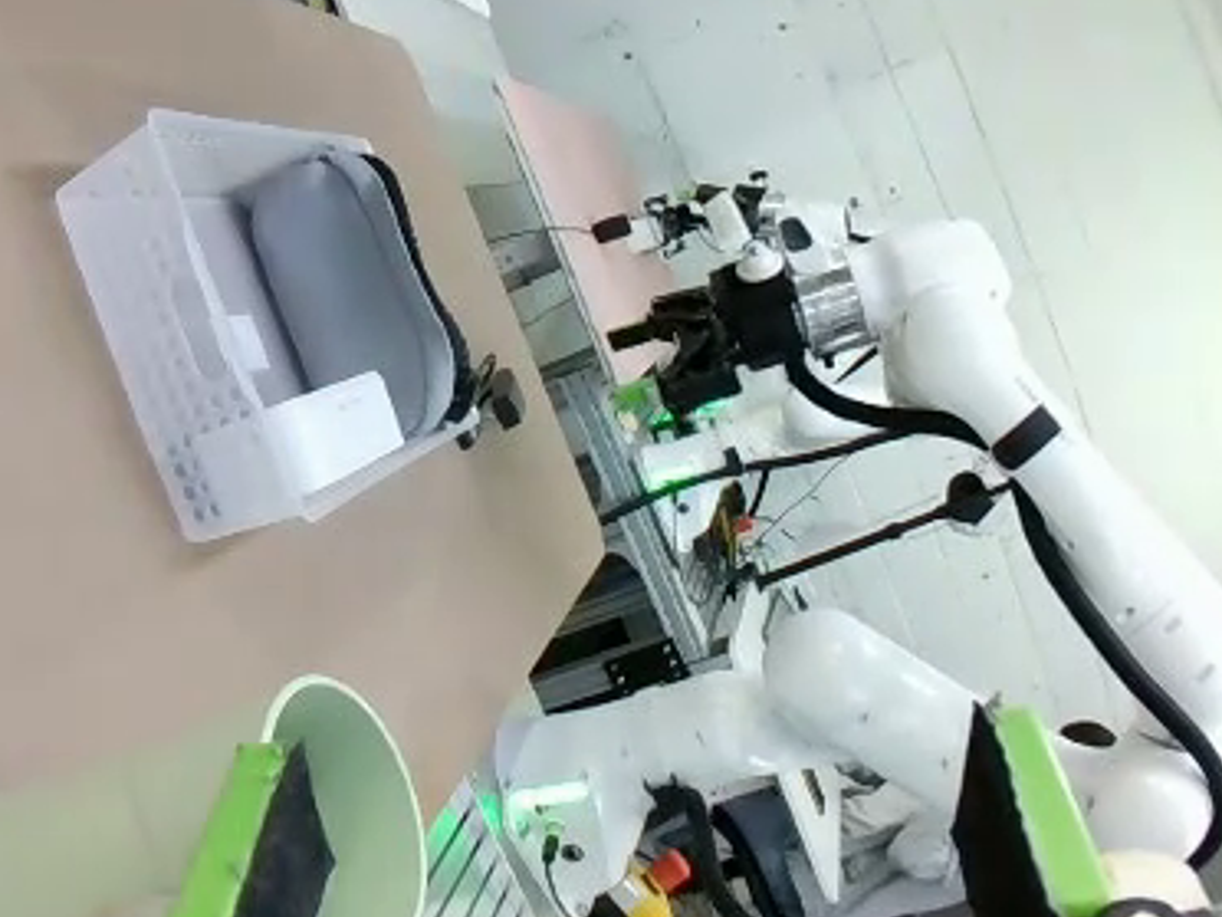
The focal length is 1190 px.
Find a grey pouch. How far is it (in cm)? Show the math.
Pixel: (333, 241)
Endpoints: (303, 163), (415, 437)
Size in the image = √((415 - 303)² + (437 - 163)²) = 296 px
True size ≈ 18.6 cm
Depth = focal length × true size / size in the image = 1190 × 18.6 / 296 = 74.8 cm
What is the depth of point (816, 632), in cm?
99.2
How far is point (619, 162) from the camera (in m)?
2.836
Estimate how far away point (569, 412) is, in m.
2.122
